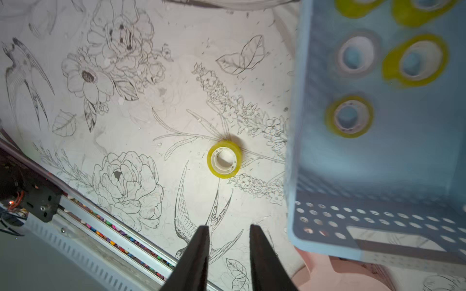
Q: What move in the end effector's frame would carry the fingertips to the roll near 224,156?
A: 0.3 inches left; 1.4 inches down; 5.7 inches forward
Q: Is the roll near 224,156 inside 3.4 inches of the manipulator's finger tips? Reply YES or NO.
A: NO
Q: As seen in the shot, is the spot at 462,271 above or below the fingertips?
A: below
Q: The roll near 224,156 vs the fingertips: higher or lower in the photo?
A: higher
